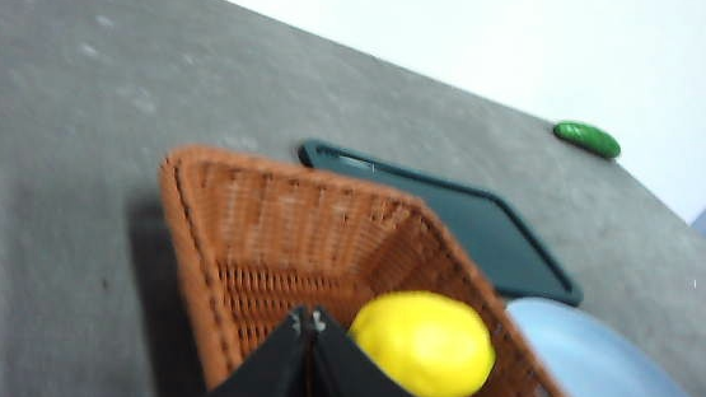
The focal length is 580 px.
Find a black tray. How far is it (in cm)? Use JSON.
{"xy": [506, 250], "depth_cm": 55.8}
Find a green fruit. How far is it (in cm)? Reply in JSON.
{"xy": [576, 132], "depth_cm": 104.1}
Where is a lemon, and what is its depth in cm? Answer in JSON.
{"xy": [428, 339], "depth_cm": 27.8}
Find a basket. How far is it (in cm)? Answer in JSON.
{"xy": [271, 237], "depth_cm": 34.9}
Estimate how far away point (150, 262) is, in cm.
32.1
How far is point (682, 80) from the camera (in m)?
1.104
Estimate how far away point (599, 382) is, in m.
0.450
